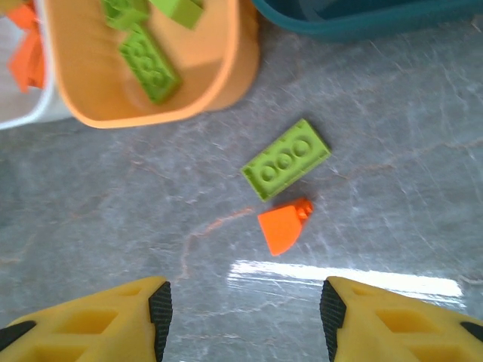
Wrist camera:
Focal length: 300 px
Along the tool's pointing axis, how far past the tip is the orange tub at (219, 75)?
Something like 0.115 m.
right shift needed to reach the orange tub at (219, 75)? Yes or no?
no
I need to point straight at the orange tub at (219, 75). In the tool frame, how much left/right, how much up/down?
You'd move 0.015 m to the left and 0.051 m up.
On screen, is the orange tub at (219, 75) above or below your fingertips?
In the picture, the orange tub at (219, 75) is above the fingertips.
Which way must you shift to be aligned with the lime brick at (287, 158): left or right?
Right, I think.
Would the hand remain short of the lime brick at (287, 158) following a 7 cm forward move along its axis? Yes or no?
yes
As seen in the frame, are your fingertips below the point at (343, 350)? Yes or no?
No.
